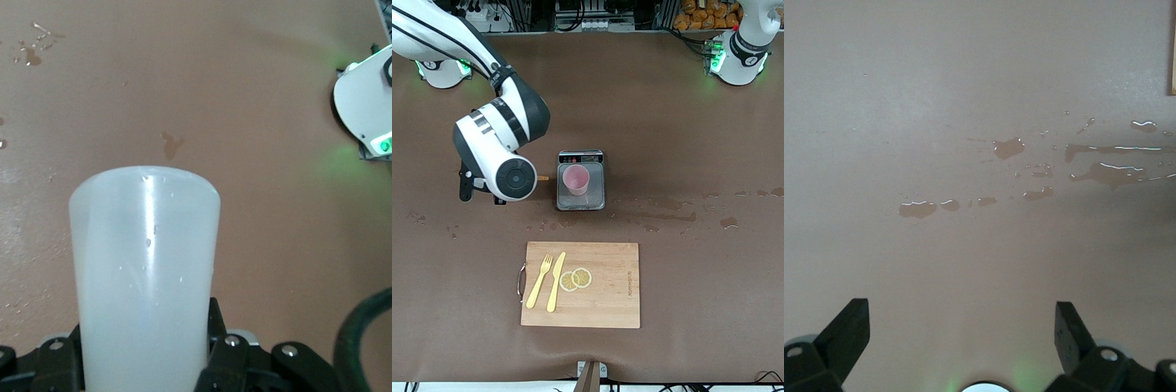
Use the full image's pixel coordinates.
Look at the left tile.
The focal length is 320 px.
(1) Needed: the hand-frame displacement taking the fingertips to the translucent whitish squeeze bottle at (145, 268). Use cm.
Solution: 0.1 cm to the left, 3.9 cm up and 4.4 cm back in the gripper frame.
